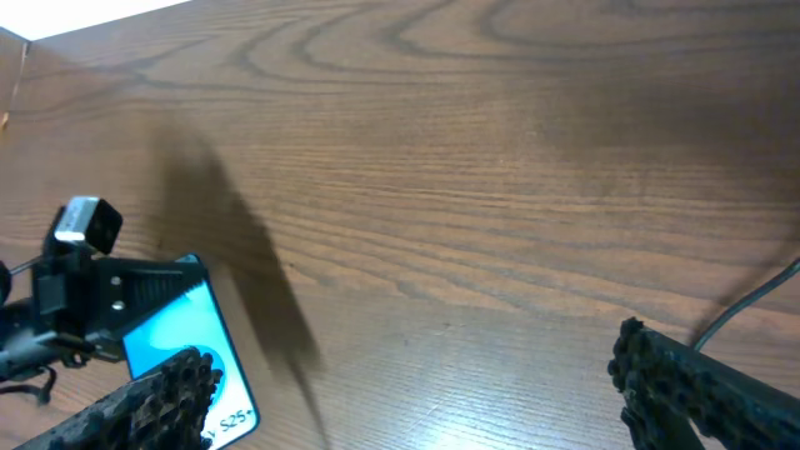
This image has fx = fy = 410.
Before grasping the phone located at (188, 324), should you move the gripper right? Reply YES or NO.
NO.

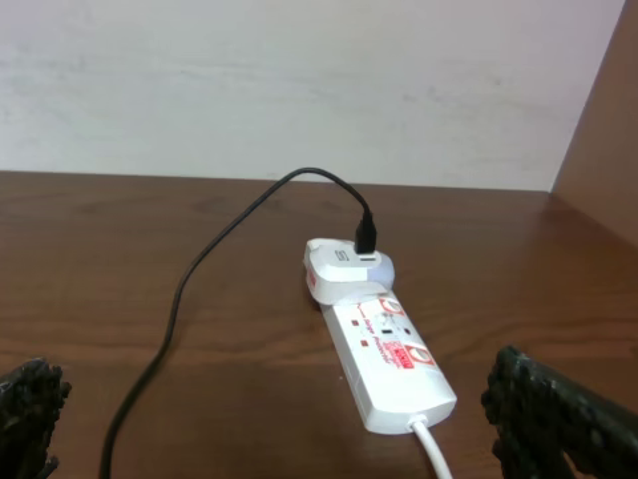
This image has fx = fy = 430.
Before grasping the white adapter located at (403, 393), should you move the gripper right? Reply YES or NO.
YES.

